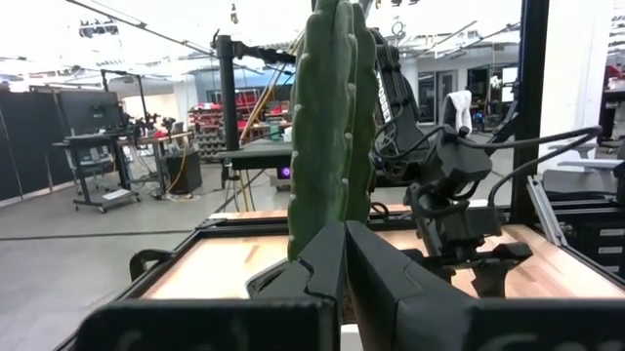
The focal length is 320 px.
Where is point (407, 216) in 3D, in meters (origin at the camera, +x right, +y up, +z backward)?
(0.216, -0.090, -0.739)

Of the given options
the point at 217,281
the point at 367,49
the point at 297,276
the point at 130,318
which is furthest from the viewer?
the point at 217,281

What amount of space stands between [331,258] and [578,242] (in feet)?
2.62

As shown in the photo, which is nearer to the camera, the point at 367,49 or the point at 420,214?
the point at 367,49

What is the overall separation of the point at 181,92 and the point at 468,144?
208.95 inches

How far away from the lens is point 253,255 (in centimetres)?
66.4

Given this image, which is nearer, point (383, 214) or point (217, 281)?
point (217, 281)

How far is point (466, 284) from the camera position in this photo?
1.588 ft

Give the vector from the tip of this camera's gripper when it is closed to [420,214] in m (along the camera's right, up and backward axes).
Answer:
(0.134, -0.030, -0.324)

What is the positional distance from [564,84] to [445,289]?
3737mm

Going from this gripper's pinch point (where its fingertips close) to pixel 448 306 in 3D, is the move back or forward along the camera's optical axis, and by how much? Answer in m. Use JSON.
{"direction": "back", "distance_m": 0.067}

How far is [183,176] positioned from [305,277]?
4.69 metres

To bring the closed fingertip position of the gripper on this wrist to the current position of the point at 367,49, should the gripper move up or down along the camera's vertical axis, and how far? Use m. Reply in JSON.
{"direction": "up", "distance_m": 0.110}

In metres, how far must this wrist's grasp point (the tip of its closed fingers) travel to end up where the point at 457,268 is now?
0.35

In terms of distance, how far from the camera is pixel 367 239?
0.289 feet

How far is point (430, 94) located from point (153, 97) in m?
4.21

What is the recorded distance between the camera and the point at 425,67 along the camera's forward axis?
4.54 meters

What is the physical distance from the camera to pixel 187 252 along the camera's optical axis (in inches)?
27.75

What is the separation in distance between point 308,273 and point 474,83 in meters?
5.14

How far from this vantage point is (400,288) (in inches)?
2.44

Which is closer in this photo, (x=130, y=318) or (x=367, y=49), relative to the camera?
(x=130, y=318)

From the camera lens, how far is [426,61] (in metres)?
4.52

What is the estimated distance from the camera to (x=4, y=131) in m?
4.09

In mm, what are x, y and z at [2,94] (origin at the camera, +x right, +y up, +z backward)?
(-4044, 1094, -4051)

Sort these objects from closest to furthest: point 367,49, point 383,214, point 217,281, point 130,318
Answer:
point 130,318 < point 367,49 < point 217,281 < point 383,214

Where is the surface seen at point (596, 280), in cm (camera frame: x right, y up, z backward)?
(42.4, -15.4, -47.2)

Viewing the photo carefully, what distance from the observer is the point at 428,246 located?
1.395 feet
